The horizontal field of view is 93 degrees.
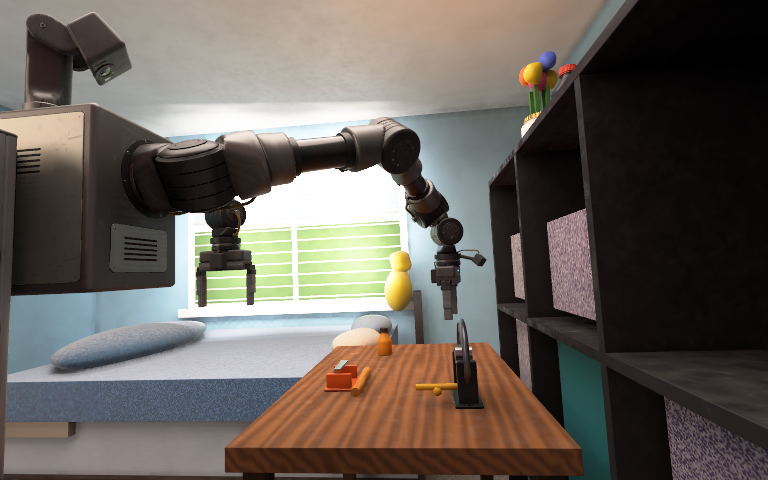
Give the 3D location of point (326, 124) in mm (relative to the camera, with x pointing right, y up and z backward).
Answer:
(-577, 1160, -3689)

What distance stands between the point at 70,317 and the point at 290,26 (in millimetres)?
3425

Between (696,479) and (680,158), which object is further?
(680,158)

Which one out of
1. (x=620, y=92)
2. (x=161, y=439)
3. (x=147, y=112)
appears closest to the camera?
(x=620, y=92)

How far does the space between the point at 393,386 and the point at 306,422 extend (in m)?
0.317

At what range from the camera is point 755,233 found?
607mm

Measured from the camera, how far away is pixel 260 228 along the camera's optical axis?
364.8 cm

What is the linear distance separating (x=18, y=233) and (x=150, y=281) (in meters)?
0.173

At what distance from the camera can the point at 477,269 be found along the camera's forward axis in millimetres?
3423

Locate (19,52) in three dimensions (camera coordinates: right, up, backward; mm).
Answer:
(-2343, 1205, -2362)

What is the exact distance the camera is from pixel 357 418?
0.871 metres

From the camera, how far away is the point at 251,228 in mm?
3657

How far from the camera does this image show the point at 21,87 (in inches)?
109.31

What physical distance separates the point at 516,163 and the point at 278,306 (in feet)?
9.540

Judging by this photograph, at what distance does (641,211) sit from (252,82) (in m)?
2.913

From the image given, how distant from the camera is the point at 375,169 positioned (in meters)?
3.583

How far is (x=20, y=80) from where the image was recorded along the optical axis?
2682mm

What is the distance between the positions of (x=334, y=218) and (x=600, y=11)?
2.531 m

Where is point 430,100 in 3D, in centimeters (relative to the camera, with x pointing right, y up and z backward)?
(41.8, 125.3, -330.0)

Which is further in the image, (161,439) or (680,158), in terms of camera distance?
(161,439)

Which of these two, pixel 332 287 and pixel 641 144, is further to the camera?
pixel 332 287

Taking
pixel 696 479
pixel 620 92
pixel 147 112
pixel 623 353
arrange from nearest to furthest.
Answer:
pixel 696 479, pixel 623 353, pixel 620 92, pixel 147 112

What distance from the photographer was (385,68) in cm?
274.5
